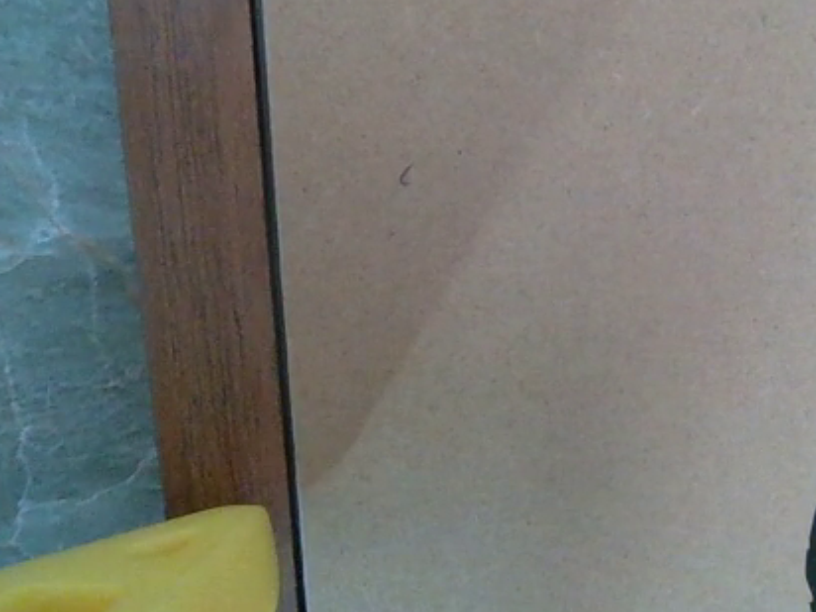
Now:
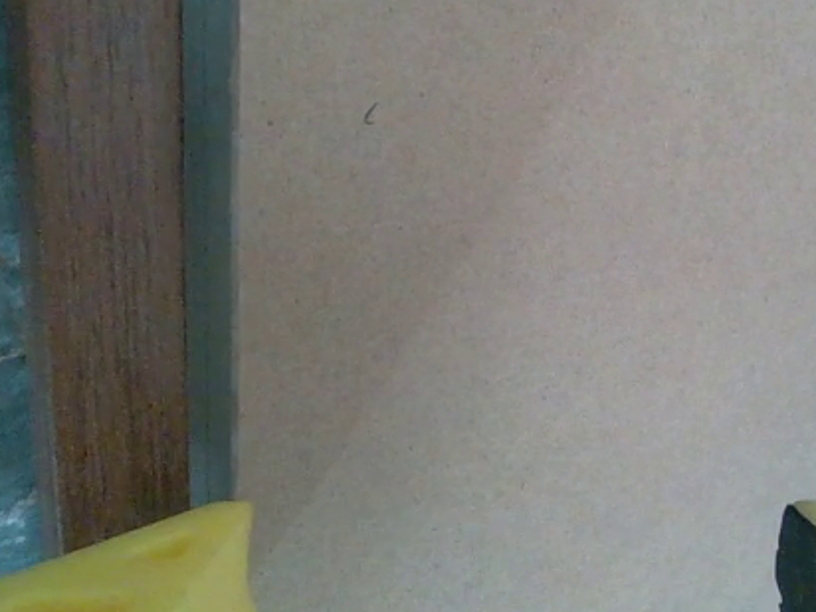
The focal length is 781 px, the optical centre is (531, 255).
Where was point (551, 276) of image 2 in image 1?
[765, 410]
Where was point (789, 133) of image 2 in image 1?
out of view
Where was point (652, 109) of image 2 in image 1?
out of view
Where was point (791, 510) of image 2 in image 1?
on the gripper
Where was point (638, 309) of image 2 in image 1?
out of view
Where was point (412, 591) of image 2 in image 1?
out of view
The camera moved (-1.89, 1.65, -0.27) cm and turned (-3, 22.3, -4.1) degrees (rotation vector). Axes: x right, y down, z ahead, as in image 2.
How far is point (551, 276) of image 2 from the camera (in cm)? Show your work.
In image 1: (765, 410)
Lens distortion: small
Corrected for the turn = (765, 410) rotated by (3, -22.3, 4.1) degrees = (444, 368)
Shift in x = 444 - 551 = -107 px
Pixels from centre = 444 - 531 = -87 px
Depth = (focal length × move right - pixels from centre × move ahead) / shift = (781 × (-1.89) - (-87) × (-0.27)) / (-107) = (-1476.09 - 23.49) / (-107) = -1499.58 / (-107) = 14.0 cm
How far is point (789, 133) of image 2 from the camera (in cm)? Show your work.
In image 1: out of view, so can't triangulate
Depth by eye ≈ 18.1 cm
